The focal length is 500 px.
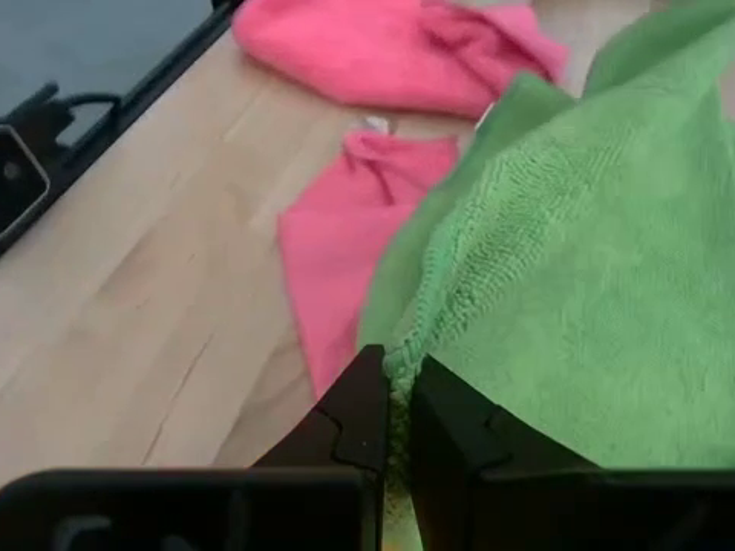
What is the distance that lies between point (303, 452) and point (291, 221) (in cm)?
20.3

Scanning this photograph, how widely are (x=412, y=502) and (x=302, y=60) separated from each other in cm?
29.4

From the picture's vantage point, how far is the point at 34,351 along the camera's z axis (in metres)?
0.21

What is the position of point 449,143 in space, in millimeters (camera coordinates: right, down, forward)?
(49, -79, 300)

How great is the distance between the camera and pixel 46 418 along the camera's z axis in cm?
19.9

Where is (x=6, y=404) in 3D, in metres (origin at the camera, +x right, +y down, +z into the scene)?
(-0.151, 0.054, 0.201)

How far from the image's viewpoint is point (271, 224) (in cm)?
26.2

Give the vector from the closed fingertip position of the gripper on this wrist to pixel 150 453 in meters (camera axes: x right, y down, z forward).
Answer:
(-0.093, 0.052, 0.085)

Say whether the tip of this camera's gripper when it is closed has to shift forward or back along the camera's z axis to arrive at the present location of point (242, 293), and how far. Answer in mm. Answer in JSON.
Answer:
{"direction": "forward", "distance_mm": 129}

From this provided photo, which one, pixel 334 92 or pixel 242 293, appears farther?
pixel 334 92

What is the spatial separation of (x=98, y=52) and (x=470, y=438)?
0.38 metres

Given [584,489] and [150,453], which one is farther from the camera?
[150,453]

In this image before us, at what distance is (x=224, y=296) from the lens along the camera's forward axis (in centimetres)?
23.7

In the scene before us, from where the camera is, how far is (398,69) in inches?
12.48

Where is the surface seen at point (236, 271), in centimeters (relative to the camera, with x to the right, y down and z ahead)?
(-6.5, -0.2, 24.5)

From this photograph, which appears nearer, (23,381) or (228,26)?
(23,381)

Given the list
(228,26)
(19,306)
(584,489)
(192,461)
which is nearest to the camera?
(584,489)

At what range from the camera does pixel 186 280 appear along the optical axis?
0.787ft

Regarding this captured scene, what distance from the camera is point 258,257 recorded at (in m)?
0.25

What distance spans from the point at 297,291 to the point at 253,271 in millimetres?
28

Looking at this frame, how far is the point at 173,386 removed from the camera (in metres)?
0.21

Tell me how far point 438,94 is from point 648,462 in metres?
0.23

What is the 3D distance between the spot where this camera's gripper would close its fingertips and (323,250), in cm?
14.2

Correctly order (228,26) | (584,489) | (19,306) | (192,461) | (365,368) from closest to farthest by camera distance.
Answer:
(584,489), (365,368), (192,461), (19,306), (228,26)

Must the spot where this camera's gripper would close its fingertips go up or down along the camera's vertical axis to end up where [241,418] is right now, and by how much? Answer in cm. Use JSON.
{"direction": "down", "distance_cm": 4.0}

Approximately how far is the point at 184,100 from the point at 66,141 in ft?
0.25

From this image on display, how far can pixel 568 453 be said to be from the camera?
63 millimetres
